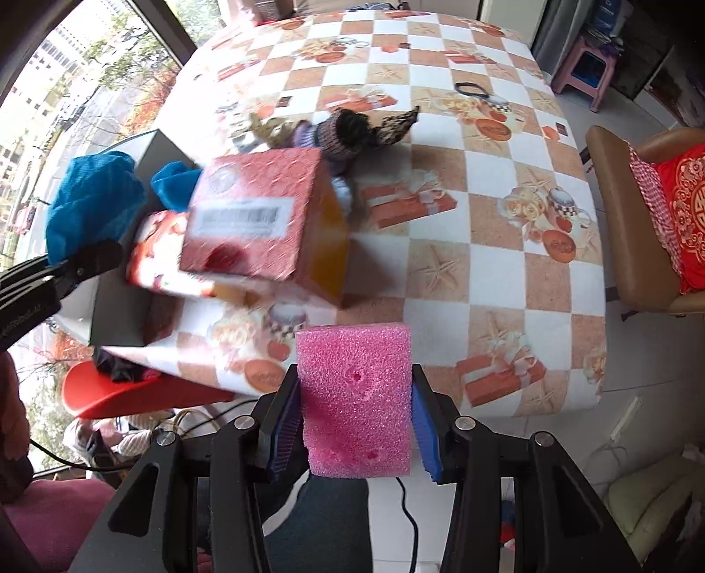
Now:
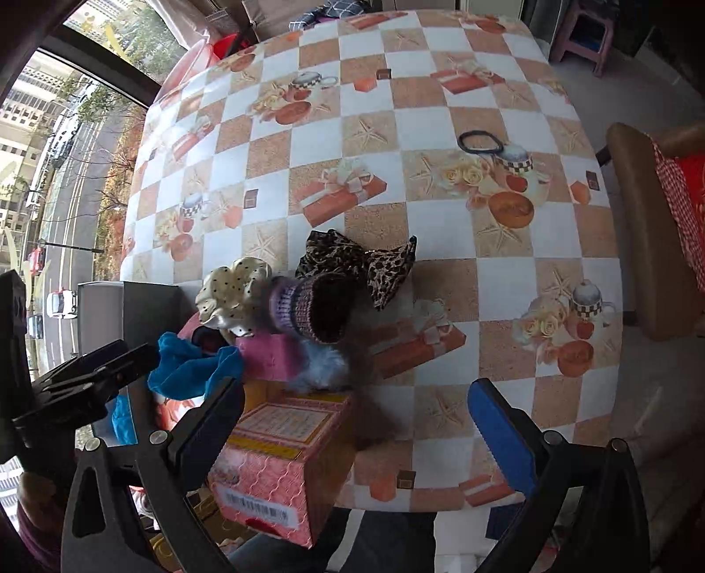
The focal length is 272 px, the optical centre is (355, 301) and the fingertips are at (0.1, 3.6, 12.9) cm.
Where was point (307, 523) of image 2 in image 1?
[300, 227]
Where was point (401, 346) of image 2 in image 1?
[398, 202]
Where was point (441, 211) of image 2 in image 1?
[437, 121]
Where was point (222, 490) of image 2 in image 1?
[202, 210]
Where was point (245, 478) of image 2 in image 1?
[245, 176]
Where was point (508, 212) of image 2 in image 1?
[491, 131]
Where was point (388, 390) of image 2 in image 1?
[383, 239]
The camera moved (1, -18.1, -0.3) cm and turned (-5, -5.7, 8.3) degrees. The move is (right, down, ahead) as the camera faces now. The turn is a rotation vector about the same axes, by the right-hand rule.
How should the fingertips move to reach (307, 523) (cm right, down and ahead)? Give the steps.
Same point in image 1: (300, 227)
Lens distortion: too large to triangulate
Estimated depth ~ 12.3 cm
Right of the camera ~ -2.9 cm
Down from the camera ~ 13.5 cm
Offset = (right, down, depth) - fingertips = (-2.9, 13.5, 12.3) - (0.1, 3.6, 12.9) = (-3.0, 9.9, -0.6) cm
If I closed now, would that point be between the fingertips? no
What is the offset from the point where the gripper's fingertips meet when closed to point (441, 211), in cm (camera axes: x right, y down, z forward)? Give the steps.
Same point in image 1: (437, 121)
Lens distortion: too large to triangulate
Estimated depth ~ 25.3 cm
Right of the camera ~ 8.7 cm
Down from the camera ~ -9.0 cm
Offset = (right, down, depth) - fingertips = (8.7, -9.0, 25.3) - (0.1, 3.6, 12.9) = (8.6, -12.6, 12.4) cm
If I closed now, would that point be between the fingertips? no
